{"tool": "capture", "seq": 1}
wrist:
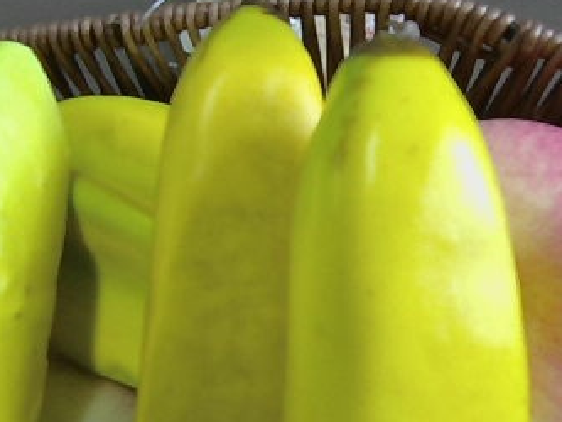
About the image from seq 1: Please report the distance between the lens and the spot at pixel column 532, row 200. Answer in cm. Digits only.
14.6
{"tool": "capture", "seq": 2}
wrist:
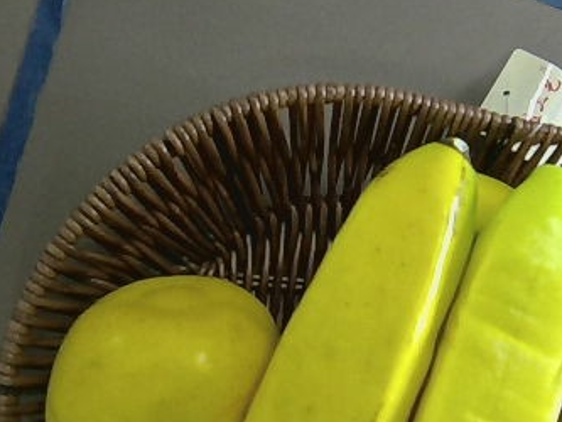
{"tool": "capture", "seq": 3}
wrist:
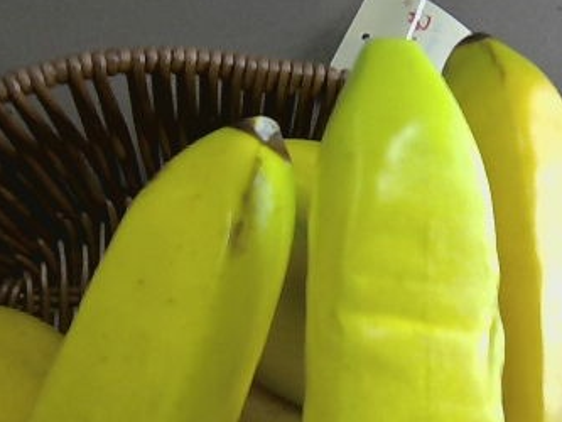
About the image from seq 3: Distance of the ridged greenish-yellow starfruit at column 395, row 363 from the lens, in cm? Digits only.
11.8
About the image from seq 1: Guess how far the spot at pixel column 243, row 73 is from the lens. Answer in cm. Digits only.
15.3
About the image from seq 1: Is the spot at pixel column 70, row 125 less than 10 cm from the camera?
nope
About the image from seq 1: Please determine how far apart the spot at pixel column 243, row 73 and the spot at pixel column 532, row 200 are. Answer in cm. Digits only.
6.0
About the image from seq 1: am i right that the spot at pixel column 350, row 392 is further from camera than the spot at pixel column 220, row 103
nope
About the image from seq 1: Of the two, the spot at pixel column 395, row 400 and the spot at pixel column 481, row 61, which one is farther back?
spot at pixel column 481, row 61
